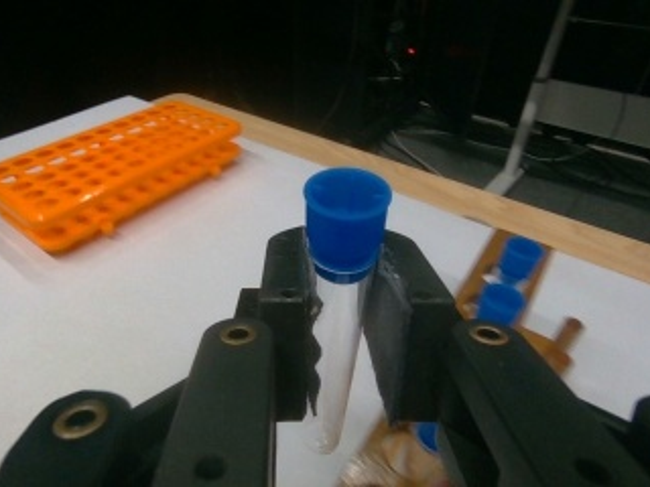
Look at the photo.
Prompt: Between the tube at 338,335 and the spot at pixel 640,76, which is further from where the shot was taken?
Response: the spot at pixel 640,76

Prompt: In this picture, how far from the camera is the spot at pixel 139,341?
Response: ~30.4 cm

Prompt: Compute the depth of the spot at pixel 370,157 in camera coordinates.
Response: ~58.0 cm

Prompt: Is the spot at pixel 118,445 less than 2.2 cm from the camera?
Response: nope

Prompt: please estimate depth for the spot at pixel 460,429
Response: ~7.1 cm

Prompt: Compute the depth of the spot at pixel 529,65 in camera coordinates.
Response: ~184.0 cm

